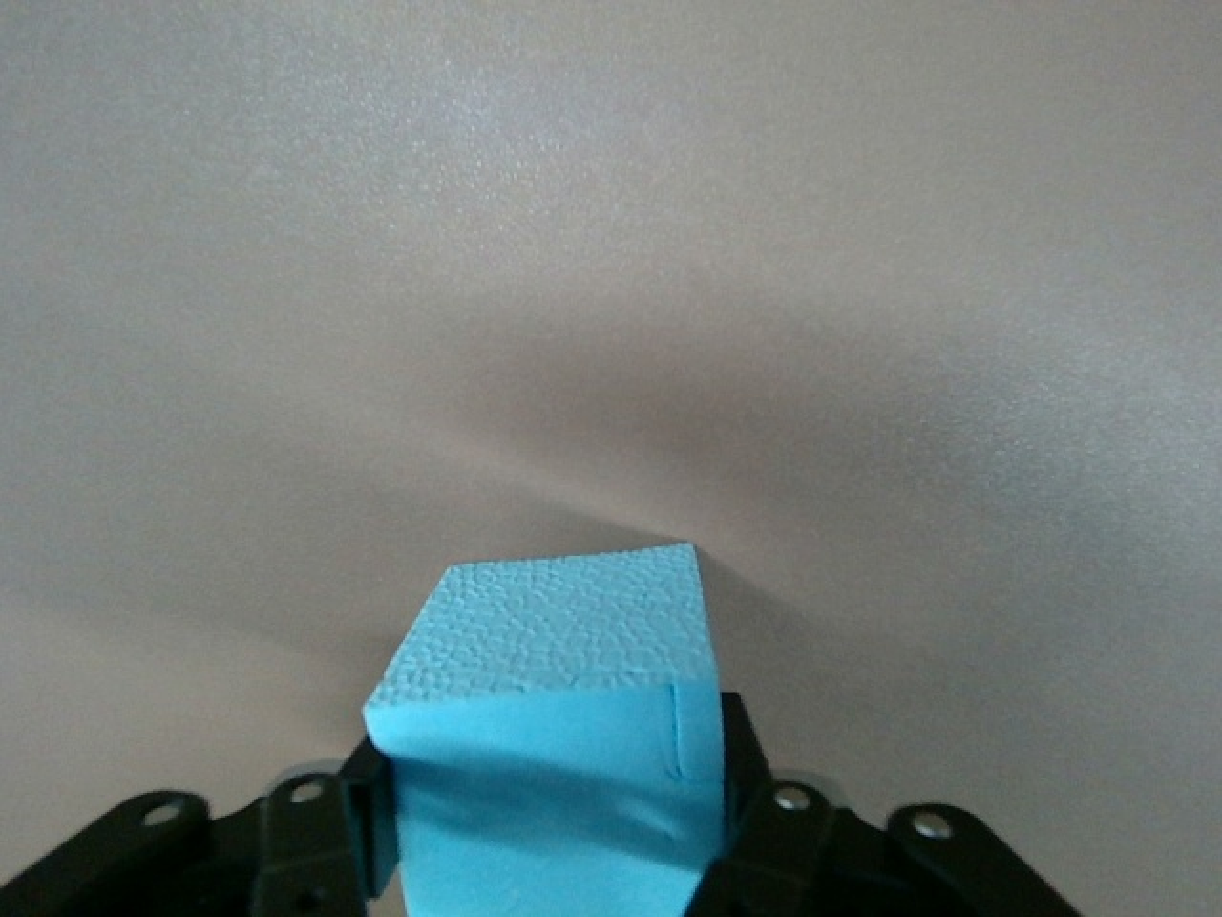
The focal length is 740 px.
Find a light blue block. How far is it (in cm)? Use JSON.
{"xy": [545, 707], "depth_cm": 12.2}
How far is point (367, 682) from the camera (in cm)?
18.5
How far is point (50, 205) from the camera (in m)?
0.158
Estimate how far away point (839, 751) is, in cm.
18.5
